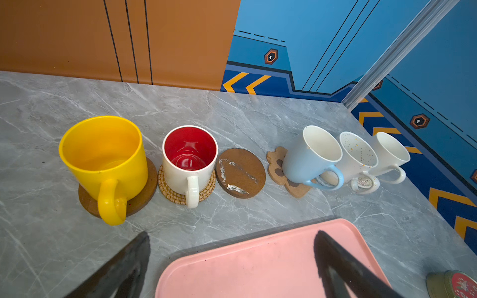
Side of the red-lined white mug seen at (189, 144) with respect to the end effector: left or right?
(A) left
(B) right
A
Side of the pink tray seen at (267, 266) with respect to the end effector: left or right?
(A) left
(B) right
B
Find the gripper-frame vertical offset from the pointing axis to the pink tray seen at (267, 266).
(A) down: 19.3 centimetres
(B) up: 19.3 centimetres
A
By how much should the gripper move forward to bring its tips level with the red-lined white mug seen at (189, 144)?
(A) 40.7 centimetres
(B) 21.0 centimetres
B
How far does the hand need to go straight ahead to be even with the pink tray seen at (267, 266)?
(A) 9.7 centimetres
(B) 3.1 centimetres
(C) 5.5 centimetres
A
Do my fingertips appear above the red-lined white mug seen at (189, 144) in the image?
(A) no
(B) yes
A
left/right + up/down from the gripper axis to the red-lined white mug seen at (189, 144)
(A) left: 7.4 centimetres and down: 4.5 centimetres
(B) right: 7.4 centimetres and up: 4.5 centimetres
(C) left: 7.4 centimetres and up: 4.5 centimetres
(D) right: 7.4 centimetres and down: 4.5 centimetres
A
